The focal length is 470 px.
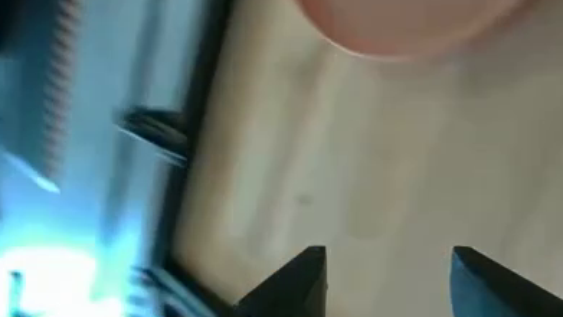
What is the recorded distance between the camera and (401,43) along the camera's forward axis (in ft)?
0.92

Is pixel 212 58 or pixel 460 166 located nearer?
pixel 460 166

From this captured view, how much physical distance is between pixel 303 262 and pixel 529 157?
194 mm

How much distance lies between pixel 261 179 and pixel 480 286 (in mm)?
288

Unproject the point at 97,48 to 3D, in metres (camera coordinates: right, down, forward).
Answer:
(-0.761, -0.459, 2.123)

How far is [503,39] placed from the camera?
0.24m

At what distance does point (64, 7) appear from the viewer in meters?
2.27

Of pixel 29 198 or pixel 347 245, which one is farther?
pixel 29 198

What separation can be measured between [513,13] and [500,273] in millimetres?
201

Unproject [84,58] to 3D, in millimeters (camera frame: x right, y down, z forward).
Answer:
(-841, -430, 2195)

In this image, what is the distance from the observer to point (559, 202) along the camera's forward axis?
226 mm

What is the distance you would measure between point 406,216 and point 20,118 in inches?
107.34

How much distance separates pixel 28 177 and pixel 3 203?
353 mm

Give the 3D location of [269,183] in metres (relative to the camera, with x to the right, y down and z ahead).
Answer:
(-0.007, 0.019, 0.359)

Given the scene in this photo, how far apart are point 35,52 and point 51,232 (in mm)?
883

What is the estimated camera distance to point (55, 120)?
94.02 inches

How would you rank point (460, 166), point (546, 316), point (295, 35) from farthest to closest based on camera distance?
point (295, 35) > point (460, 166) > point (546, 316)

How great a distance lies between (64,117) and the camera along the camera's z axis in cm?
233.8

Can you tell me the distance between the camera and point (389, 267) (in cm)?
29.4

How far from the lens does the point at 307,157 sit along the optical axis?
33.5cm

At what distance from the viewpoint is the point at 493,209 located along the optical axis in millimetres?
249

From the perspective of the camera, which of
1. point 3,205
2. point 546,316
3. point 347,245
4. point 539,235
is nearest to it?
point 546,316
